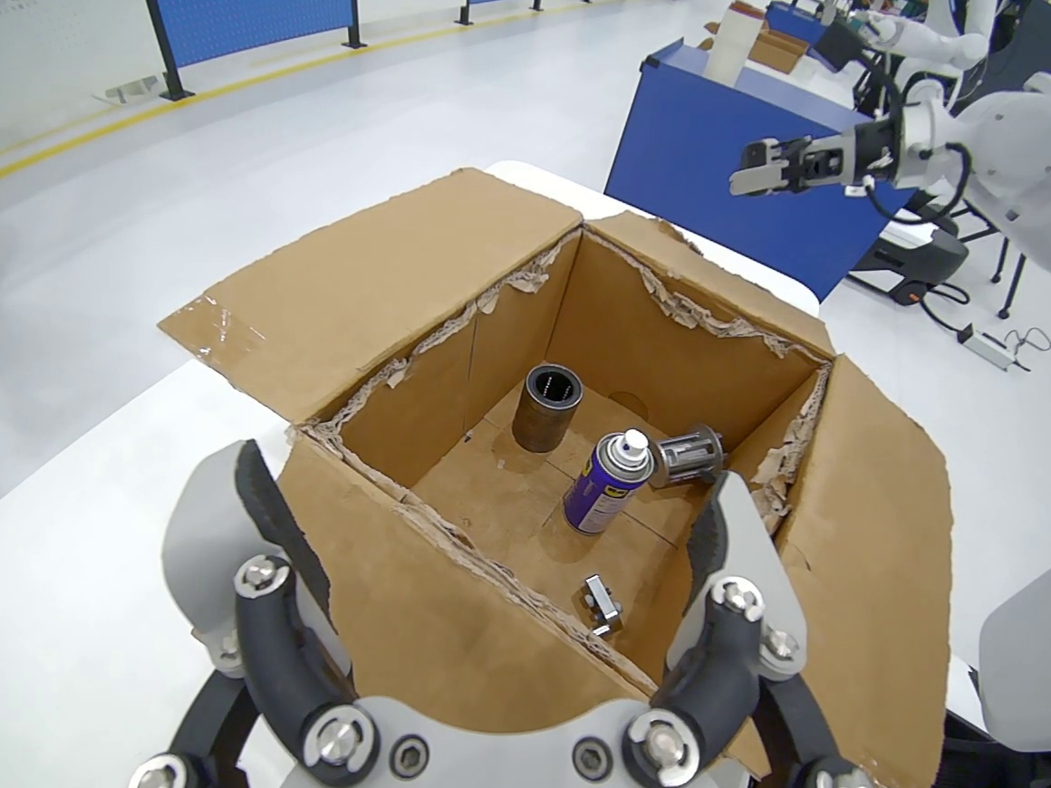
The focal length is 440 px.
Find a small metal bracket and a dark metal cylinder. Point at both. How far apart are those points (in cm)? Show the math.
Small metal bracket: pixel (602, 601), depth ≈ 32.5 cm
Dark metal cylinder: pixel (551, 407), depth ≈ 35.8 cm
Difference across the image ≈ 15.4 cm
Depth difference = 35.8 - 32.5 = 3.3 cm
Total distance = √(difference across the image² + depth difference²) = √(15.4² + 3.3²) = 15.7 cm
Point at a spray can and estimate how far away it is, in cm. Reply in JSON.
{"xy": [605, 483], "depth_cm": 31.4}
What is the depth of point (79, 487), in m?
0.34
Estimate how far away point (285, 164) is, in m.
1.95
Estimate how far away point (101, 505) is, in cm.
33.1
